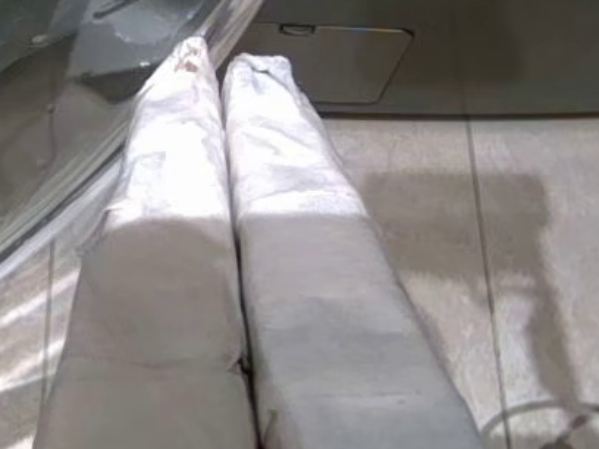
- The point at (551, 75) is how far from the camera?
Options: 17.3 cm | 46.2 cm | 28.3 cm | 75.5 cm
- 75.5 cm
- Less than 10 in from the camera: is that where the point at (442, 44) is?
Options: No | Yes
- No
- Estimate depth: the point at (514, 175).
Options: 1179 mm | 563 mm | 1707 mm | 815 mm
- 815 mm
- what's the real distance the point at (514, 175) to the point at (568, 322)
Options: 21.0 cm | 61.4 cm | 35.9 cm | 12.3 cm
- 12.3 cm
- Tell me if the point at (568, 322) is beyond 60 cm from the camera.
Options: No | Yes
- Yes
